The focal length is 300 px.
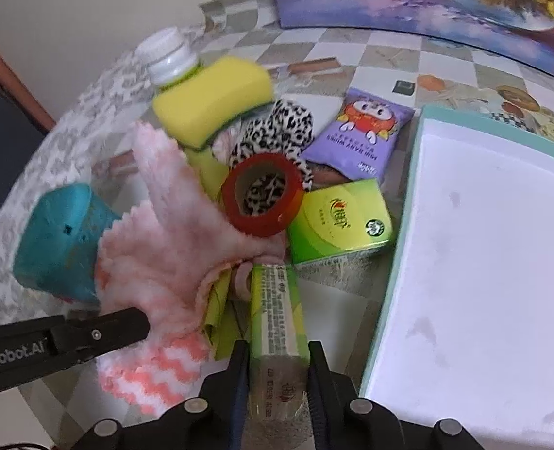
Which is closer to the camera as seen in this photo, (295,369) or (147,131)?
(295,369)

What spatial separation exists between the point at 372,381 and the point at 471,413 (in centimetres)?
6.7

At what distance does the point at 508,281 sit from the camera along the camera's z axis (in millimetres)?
147

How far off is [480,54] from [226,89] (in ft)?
1.047

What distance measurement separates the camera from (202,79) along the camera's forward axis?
0.791 ft

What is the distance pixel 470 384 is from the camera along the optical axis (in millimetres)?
126

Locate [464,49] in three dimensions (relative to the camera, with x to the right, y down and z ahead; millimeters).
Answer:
(236, -237, 278)

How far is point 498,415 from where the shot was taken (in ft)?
0.361

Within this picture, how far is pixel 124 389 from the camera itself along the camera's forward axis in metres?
0.133

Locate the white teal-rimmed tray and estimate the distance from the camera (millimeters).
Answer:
(512, 269), 150 millimeters

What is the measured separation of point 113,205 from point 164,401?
21.9 cm

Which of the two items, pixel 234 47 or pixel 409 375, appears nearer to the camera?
pixel 409 375

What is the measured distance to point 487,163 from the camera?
190mm

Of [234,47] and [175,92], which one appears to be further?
[234,47]

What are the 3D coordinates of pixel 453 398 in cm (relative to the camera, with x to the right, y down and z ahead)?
(10.1, 9.4, 12.5)

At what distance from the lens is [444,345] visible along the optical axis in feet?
0.467

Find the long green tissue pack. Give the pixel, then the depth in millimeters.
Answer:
(276, 312), 115 millimeters

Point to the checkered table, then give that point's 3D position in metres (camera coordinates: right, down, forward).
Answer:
(366, 55), at (0.104, -0.204, 0.302)

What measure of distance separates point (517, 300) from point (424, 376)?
81mm

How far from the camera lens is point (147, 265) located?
0.168 metres
